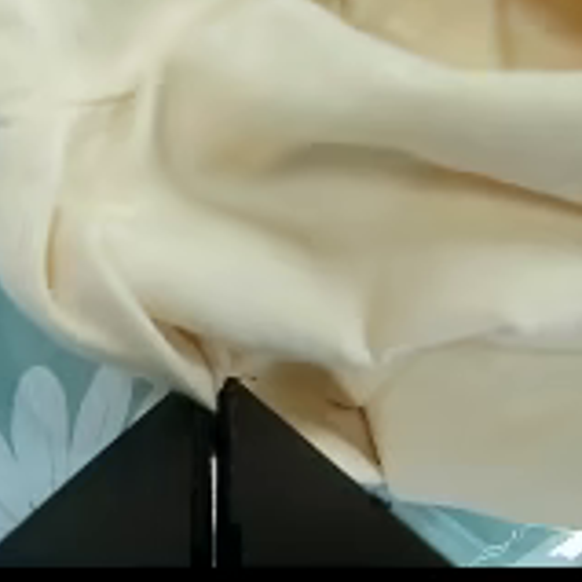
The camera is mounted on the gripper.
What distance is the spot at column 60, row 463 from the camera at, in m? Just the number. 0.211
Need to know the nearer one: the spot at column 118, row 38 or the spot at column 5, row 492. spot at column 118, row 38
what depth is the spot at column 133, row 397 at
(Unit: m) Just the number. 0.218
